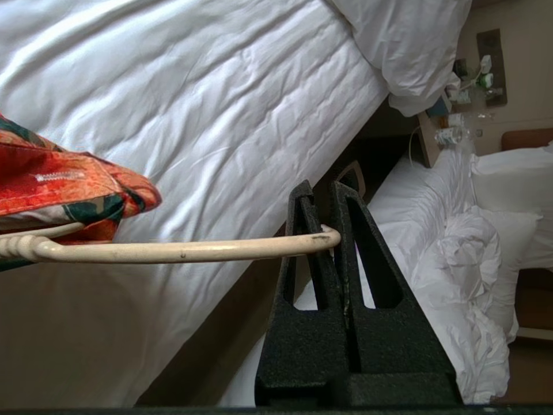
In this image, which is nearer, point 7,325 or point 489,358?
point 7,325

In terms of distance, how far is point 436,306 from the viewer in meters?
1.122

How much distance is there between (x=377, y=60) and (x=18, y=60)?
79.3 centimetres

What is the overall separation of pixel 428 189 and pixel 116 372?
1.297 m

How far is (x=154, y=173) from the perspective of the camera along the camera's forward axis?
0.544 metres

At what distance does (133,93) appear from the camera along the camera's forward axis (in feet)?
1.720

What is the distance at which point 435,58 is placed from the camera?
0.957 m

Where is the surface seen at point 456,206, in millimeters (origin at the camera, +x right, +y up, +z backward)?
(786, 7, -1595)

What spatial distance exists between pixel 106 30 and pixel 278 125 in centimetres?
33.9

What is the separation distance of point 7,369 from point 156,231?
0.737 ft

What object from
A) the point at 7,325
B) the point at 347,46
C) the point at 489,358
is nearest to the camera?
the point at 7,325

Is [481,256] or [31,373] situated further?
[481,256]

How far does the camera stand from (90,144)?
1.587 feet

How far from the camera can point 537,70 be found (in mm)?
1504

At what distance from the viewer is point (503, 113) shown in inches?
66.40

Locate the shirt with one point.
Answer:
(14, 168)

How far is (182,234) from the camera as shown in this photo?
57.7cm

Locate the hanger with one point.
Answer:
(170, 251)

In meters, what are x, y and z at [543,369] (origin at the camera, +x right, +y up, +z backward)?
(1.634, -0.990, -2.186)
